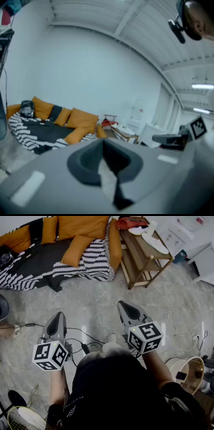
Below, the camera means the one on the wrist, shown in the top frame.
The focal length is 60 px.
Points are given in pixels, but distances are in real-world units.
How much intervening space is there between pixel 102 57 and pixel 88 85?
0.76 metres

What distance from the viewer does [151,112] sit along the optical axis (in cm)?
184.4

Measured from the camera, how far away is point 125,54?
4.473ft

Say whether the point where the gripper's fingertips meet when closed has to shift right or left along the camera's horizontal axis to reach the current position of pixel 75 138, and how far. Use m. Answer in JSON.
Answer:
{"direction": "left", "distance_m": 0.376}

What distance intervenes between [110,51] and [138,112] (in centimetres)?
155.8

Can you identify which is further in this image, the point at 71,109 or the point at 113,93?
the point at 113,93

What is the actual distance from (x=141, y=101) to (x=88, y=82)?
3.863 feet

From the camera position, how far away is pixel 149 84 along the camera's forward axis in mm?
1663

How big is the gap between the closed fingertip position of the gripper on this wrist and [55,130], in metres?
1.03

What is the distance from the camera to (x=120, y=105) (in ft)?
4.82

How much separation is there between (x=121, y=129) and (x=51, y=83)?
1.58m

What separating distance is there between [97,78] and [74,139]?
117.8 cm

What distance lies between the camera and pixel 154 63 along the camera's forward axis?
1506mm

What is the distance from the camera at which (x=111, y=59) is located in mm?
1272

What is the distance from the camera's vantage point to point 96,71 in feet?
3.99

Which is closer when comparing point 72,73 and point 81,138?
point 81,138

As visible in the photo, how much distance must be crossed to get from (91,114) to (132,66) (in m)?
1.58

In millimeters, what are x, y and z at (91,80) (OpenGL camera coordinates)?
(-317, 548, -1211)

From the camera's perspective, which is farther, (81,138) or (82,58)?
(82,58)

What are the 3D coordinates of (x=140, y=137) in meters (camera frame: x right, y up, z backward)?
(1.136, -1.034, -1.903)

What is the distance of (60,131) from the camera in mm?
767

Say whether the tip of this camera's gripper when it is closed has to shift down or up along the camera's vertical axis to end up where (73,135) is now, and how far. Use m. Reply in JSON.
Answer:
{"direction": "down", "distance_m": 0.310}

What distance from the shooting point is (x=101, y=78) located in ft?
4.16

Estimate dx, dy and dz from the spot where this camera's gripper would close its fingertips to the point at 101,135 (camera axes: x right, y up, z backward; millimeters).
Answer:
(-84, -376, -765)

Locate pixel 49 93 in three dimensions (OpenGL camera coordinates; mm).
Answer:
(-1151, 280, -979)
